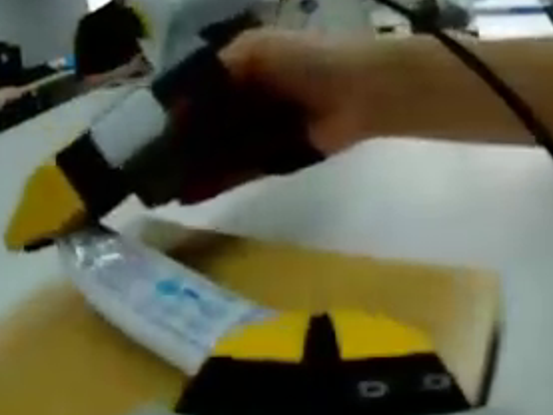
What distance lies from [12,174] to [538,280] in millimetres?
640

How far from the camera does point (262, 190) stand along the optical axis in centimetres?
32.6

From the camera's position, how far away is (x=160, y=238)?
240mm

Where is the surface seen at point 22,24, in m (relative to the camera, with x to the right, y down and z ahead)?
(-3.234, -2.050, 4.121)

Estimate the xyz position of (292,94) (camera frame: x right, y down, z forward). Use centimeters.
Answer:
(0.8, -5.6, 20.3)

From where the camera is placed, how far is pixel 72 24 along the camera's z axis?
3.88 m

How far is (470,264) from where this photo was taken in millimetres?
194

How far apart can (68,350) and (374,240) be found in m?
0.17

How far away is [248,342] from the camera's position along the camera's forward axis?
0.10 meters

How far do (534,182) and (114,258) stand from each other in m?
0.25

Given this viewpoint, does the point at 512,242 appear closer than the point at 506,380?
No

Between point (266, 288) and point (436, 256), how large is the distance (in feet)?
0.30

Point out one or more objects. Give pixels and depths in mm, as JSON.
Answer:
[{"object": "brown wooden board", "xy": [32, 394], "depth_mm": 140}]

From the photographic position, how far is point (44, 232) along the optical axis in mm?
166

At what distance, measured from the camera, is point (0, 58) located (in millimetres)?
2851

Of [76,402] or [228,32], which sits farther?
[228,32]

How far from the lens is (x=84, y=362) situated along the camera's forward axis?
15.6 cm
